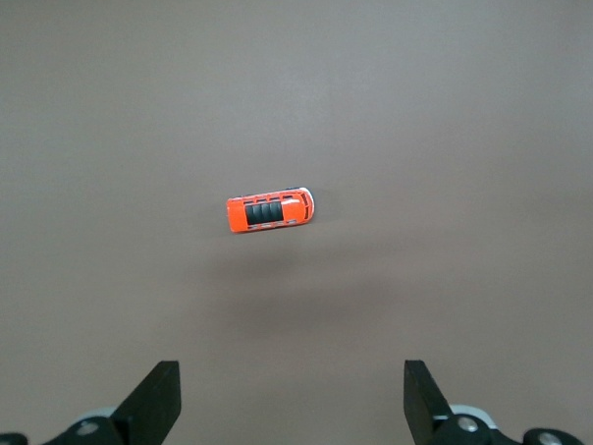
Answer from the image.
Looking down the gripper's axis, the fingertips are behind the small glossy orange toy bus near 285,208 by 367 millimeters.
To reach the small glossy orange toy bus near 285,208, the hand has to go left.
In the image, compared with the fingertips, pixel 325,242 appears higher.
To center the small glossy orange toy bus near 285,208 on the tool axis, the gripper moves 34 millimeters left and 50 millimeters up.
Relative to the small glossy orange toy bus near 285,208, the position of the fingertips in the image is lower.
